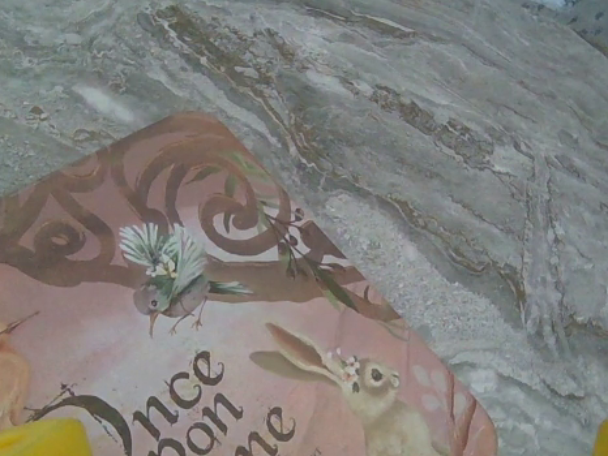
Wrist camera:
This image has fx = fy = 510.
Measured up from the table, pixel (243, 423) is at 8.5cm.
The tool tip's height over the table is 15.2cm.
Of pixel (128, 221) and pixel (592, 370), pixel (592, 370) is lower.
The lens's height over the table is 23.9cm.
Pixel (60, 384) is 8.5cm above the table.
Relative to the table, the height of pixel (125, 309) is 8.5cm.
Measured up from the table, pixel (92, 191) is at 8.5cm.
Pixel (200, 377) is 8.5cm above the table.
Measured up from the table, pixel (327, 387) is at 8.6cm.
